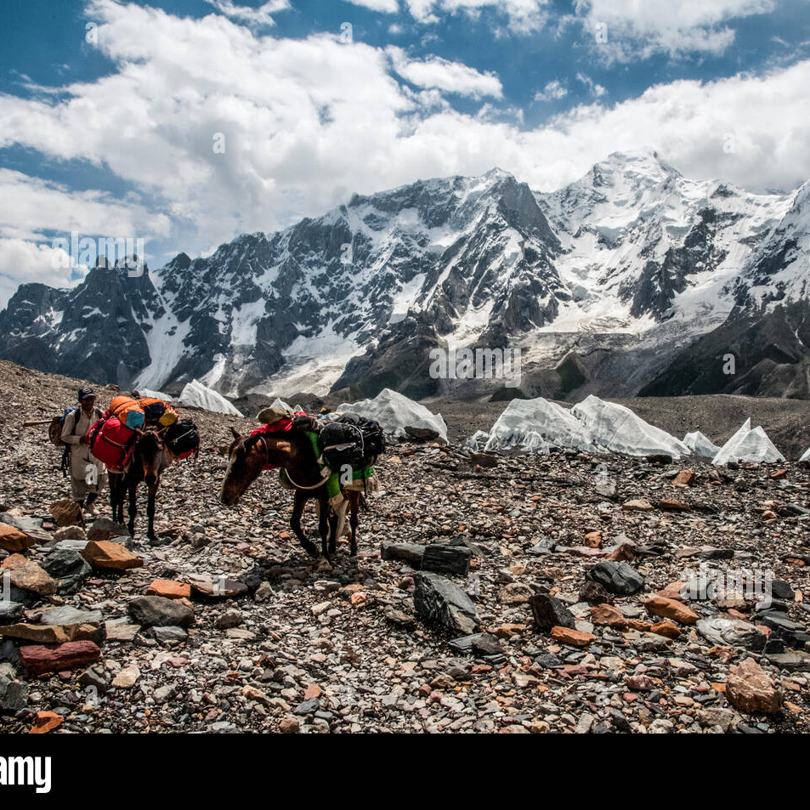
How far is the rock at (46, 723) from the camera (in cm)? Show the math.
Opposite edges: (29, 732), (63, 716)
Real span ≈ 31.2 cm
Span in the image = √((63 − 29)² + (732 − 716)²) = 38 px
Focal length ≈ 580 px
Depth = focal length × real span ÷ span in the image = 580 × 31.2 ÷ 38 = 476.2 cm
